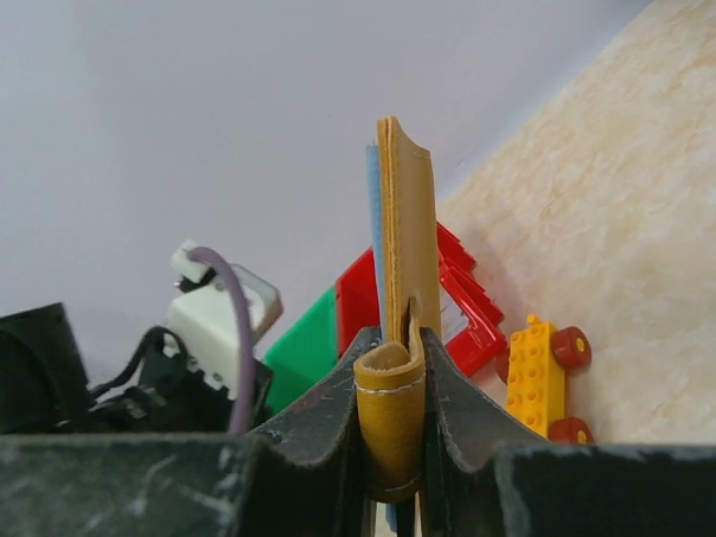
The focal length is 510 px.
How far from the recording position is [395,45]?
0.57 metres

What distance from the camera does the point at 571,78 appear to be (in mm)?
557

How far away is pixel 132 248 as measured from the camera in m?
0.71

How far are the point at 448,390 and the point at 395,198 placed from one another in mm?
41

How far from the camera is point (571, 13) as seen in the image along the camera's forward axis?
21.61 inches

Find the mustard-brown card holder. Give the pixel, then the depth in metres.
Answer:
[407,253], 0.114 metres

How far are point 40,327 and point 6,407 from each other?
38mm

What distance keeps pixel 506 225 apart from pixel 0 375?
1.315 ft

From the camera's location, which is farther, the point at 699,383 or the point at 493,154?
the point at 493,154

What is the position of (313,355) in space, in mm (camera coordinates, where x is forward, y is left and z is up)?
(566, 47, -94)

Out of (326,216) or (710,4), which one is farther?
(326,216)

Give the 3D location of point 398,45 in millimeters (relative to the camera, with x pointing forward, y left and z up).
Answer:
(568, -47, 249)

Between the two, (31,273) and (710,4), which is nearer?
(710,4)

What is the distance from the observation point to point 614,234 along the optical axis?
369 mm

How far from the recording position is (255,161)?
0.64 metres

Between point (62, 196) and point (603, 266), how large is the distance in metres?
0.63

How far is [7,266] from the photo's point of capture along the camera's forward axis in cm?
72.1

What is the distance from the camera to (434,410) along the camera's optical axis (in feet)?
0.28
